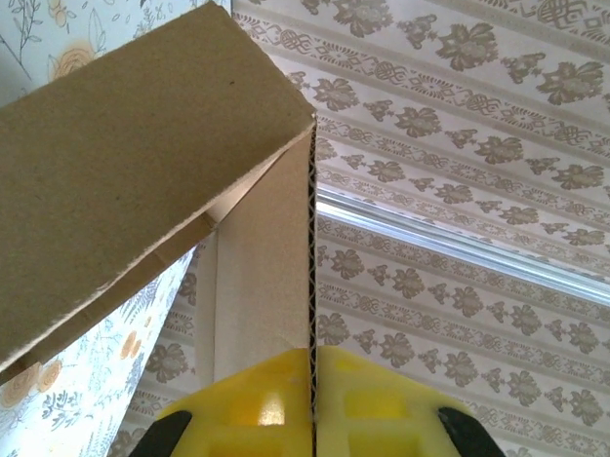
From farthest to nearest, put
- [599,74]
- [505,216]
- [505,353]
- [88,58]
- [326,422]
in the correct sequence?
[505,353] > [505,216] > [599,74] > [88,58] > [326,422]

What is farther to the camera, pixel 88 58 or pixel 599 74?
pixel 599 74

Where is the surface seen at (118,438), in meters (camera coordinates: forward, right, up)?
(0.608, -0.300, -0.339)

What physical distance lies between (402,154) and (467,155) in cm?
10.5

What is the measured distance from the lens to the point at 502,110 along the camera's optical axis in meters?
0.52

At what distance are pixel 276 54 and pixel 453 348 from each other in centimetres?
64.4

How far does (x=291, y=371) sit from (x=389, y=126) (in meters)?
0.58

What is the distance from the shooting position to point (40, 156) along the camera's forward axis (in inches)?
3.89

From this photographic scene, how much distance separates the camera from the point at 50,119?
0.332 feet

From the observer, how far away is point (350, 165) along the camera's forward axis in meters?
0.72

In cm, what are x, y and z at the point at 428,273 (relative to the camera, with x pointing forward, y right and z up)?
(82.2, 26.9, -9.7)

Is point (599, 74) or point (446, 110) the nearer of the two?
point (599, 74)

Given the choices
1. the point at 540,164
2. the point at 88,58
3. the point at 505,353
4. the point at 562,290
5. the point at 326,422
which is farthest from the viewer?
the point at 562,290

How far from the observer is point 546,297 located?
845 millimetres

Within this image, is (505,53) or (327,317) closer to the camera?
(505,53)

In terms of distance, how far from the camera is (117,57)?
0.352ft

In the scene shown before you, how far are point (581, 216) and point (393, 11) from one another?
515 mm

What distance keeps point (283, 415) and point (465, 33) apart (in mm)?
493

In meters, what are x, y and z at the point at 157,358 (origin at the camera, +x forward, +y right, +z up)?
(0.666, -0.258, -0.228)

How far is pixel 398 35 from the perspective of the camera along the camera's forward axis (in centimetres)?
46.3

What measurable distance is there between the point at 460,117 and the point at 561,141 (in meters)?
0.15

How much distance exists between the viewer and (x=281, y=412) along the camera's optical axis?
69 millimetres

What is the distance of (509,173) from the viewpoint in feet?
2.06
